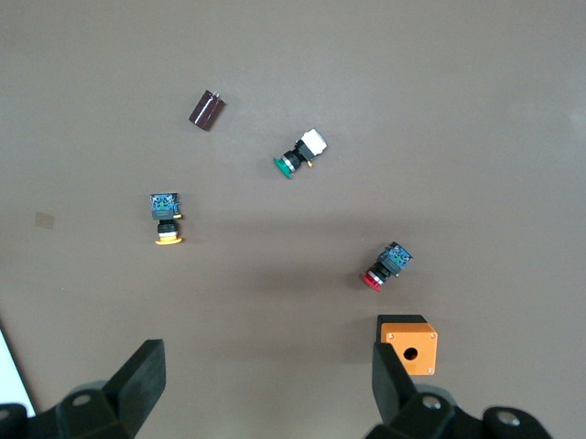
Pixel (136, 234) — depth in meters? 0.569
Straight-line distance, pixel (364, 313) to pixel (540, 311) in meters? 0.295
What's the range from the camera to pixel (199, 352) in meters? 0.603
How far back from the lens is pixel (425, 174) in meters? 0.549
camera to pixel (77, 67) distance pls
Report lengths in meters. 0.525
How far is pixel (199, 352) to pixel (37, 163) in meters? 0.400
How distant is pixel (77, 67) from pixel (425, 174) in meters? 0.552
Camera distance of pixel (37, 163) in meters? 0.550
